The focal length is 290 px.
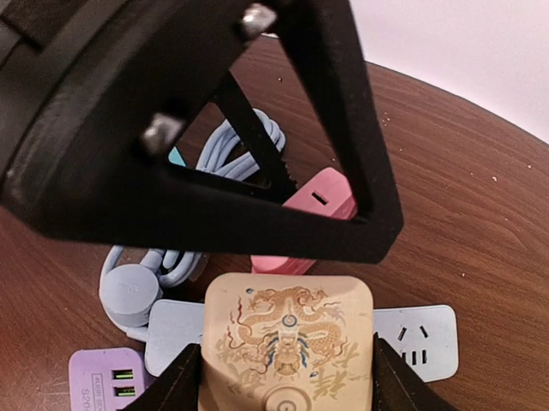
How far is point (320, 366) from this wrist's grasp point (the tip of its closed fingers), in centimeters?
1.9

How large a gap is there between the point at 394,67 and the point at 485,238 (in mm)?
315

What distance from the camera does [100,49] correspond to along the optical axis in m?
0.027

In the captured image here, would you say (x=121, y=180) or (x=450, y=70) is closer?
(x=121, y=180)

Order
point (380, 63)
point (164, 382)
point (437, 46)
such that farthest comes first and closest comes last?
point (380, 63)
point (437, 46)
point (164, 382)

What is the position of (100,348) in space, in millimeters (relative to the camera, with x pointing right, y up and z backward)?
(-118, -96, -152)

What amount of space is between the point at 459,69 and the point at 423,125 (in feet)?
0.536

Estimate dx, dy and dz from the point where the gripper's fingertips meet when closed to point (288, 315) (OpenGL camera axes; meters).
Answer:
(0.001, 0.020, 0.007)

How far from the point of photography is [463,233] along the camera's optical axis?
0.212 metres

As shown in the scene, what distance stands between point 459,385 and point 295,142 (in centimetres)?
24.5

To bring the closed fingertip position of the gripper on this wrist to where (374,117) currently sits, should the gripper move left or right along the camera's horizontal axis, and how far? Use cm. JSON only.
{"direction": "right", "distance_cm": 1.9}

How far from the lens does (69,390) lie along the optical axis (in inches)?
5.11

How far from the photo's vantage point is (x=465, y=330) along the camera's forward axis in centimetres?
16.2

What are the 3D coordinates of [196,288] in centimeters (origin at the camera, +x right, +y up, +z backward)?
(-5.5, -5.7, -18.3)

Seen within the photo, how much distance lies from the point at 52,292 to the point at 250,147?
19.3 centimetres

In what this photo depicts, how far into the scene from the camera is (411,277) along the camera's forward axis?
189 millimetres

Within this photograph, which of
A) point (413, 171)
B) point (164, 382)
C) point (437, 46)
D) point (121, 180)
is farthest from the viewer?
point (437, 46)

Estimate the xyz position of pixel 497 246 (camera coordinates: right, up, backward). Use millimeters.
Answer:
(191, -37, -203)

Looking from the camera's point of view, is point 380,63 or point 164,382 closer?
point 164,382

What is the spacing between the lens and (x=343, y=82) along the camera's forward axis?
0.050 m

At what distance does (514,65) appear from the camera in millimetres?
293

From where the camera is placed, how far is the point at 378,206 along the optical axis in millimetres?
67

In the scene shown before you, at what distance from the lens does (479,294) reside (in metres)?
0.178

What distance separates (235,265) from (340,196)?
0.355ft

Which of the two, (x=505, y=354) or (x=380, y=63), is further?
(x=380, y=63)

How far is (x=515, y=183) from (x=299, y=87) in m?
0.281

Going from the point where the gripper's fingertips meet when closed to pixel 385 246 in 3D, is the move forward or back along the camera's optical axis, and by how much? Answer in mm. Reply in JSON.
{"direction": "back", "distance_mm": 19}
